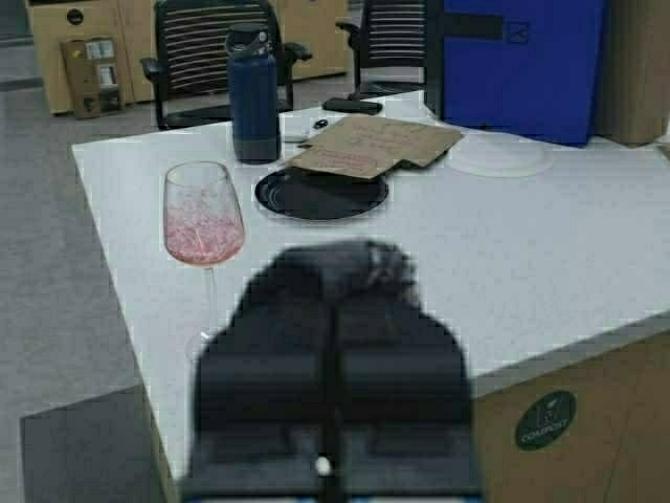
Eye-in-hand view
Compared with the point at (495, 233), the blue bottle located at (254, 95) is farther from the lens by 0.177 m.
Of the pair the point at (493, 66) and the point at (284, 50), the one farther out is the point at (284, 50).
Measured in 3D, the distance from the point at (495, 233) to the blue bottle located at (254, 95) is 0.478 m.
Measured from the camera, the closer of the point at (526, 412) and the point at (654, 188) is the point at (526, 412).
